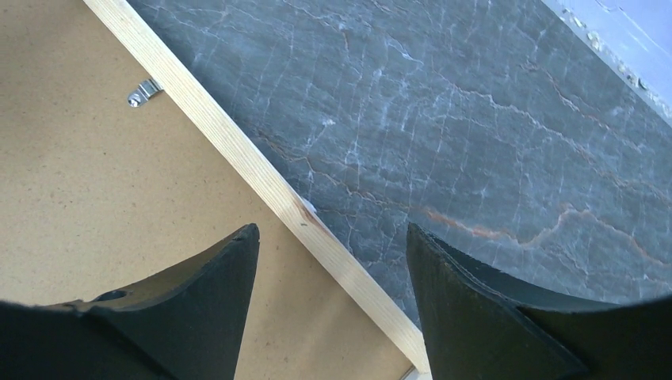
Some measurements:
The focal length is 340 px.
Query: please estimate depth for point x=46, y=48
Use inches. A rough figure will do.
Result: 7
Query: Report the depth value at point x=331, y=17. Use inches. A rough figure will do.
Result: 8
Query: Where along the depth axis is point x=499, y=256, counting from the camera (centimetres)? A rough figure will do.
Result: 22
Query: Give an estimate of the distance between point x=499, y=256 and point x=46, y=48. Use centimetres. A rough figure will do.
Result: 28
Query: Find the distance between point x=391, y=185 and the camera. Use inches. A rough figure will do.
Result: 8
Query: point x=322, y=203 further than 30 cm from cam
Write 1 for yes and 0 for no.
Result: 0
